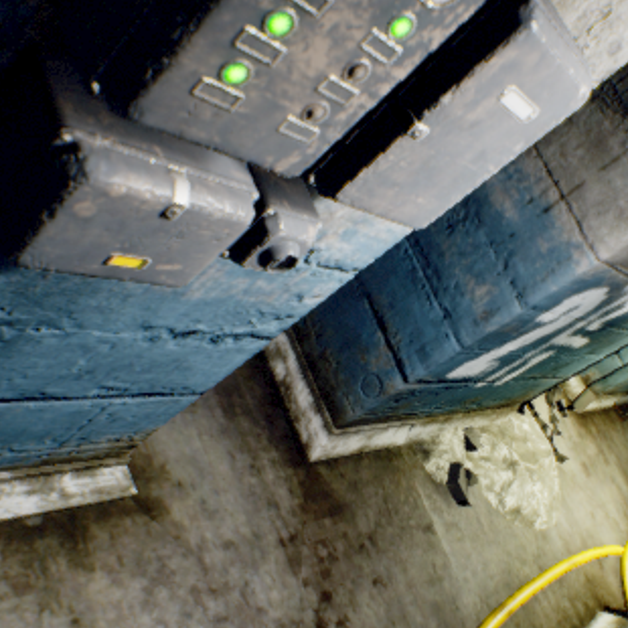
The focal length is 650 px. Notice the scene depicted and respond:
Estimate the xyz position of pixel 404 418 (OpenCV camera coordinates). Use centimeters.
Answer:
(50, 58, 345)

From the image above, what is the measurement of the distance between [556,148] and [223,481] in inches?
72.9

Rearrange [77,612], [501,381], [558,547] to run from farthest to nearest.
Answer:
[558,547]
[501,381]
[77,612]

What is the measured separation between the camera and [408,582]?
305cm

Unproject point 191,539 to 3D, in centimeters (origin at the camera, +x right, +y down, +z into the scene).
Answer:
(-43, 84, 242)

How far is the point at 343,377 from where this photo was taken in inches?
120

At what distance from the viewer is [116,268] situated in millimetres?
971

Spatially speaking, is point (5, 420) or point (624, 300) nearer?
point (5, 420)

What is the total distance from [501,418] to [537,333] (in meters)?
1.81

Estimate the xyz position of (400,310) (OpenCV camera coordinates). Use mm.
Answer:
(396, -3, 2866)

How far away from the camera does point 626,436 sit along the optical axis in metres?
6.90

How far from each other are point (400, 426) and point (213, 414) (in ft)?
3.67

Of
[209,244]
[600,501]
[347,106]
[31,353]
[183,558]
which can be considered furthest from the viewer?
[600,501]

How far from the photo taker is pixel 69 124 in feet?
2.64

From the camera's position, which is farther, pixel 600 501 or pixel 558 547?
pixel 600 501

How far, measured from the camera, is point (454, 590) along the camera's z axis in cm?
325

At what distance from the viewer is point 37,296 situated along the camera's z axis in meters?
1.28

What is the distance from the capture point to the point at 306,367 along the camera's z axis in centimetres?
318

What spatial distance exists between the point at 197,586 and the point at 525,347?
183 cm

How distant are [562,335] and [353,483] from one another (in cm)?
130

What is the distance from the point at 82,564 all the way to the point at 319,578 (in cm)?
100

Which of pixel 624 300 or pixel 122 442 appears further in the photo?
pixel 624 300

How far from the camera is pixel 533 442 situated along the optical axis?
4.60 m
